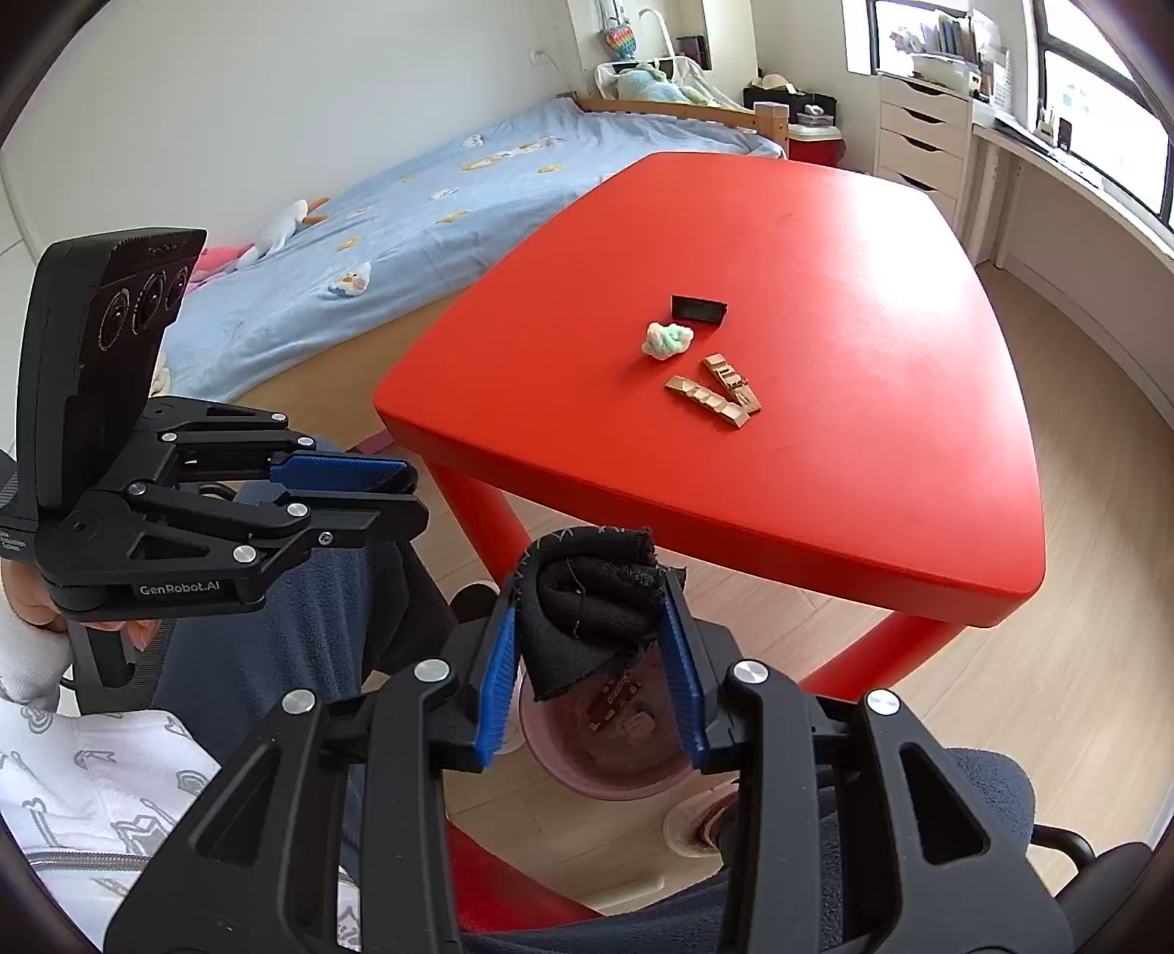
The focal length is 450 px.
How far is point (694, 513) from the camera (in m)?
0.233
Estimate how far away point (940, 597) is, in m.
0.185
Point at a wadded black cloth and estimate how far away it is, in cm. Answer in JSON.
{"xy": [585, 584], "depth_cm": 10.8}
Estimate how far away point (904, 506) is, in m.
0.207
